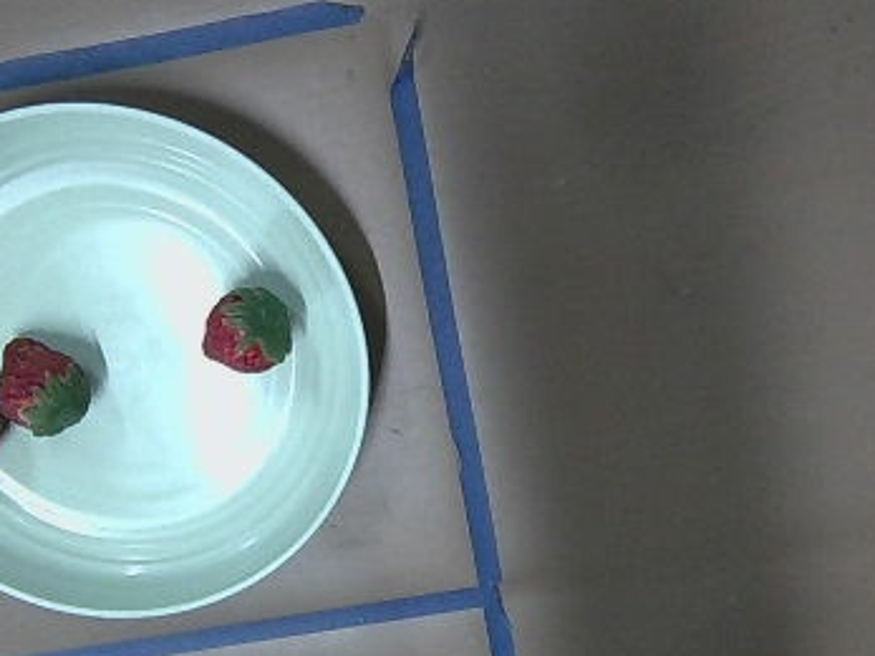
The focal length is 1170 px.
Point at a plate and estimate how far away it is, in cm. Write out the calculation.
Position in the image: (119, 218)
Endpoints: (100, 104), (100, 616)
Span in the image = 616 - 104 = 512 px
Real span ≈ 19.7 cm
Distance = focal length × real span / span in the image = 1170 × 19.7 / 512 = 45.0 cm
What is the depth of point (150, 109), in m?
0.42
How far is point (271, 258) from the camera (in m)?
0.43
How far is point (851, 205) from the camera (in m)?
0.43
